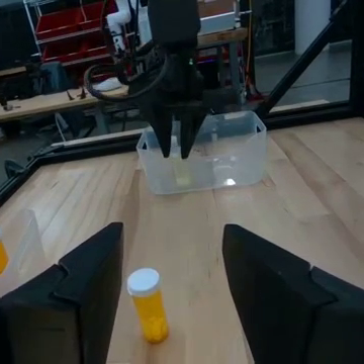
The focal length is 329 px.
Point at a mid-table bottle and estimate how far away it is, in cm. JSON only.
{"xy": [147, 302], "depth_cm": 26.2}
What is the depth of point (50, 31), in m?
3.392
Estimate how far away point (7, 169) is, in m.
0.742
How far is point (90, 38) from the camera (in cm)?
340.9
